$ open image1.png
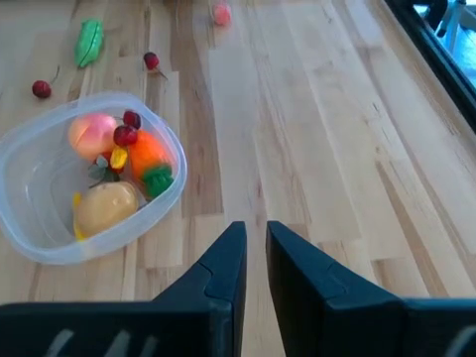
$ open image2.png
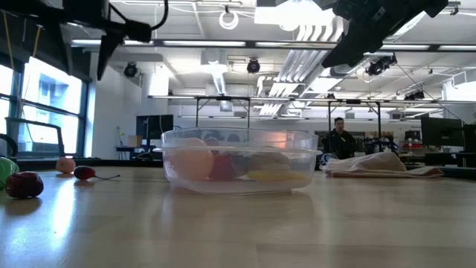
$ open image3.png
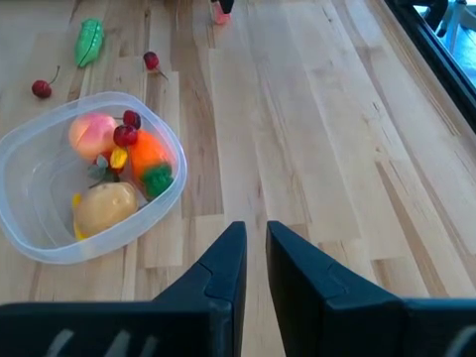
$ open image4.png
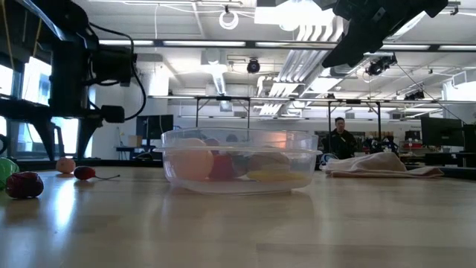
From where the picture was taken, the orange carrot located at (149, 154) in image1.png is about 324 millimeters away.
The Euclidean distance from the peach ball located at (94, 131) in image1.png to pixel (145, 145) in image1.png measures 55 millimeters.
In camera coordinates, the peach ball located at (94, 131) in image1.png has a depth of 327 millimeters.
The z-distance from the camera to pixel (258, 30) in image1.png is 520 millimeters.
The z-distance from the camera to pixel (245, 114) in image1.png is 412 millimeters.
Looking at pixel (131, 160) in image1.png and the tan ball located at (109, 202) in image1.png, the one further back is pixel (131, 160) in image1.png.
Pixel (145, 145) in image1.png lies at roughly 330 millimeters from the camera.
